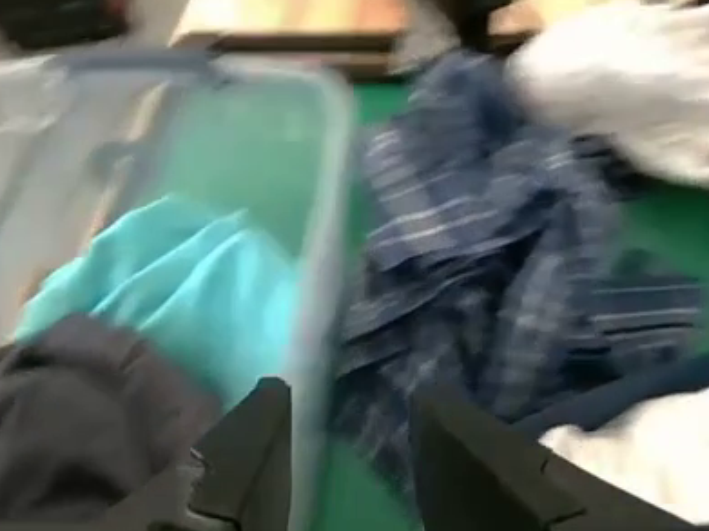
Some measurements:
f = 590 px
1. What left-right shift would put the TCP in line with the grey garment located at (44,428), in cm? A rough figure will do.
14 centimetres left.
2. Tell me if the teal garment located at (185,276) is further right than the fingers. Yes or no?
No.
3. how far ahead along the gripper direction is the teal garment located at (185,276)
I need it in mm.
Around 305 millimetres.
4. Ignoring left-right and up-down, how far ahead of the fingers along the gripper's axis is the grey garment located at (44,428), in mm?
Around 169 millimetres.
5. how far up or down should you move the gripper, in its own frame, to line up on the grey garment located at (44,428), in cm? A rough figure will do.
11 centimetres down.
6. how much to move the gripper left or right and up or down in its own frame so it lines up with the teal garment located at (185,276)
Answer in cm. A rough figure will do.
9 centimetres left / 7 centimetres down.
